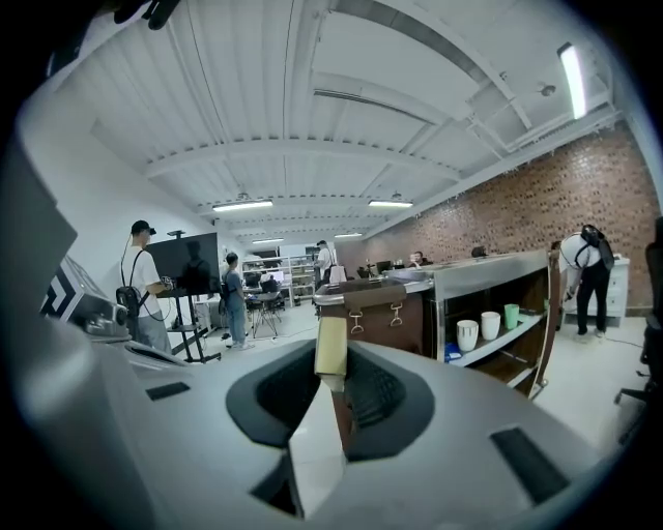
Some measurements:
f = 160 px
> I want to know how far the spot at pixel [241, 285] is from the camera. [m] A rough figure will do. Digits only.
2.4
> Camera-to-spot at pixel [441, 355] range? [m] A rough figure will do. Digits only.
0.3
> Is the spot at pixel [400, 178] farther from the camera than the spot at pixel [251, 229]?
No.
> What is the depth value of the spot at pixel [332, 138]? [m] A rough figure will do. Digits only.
1.8
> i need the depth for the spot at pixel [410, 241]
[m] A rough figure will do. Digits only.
4.1
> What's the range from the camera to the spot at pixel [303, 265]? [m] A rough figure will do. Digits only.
4.3
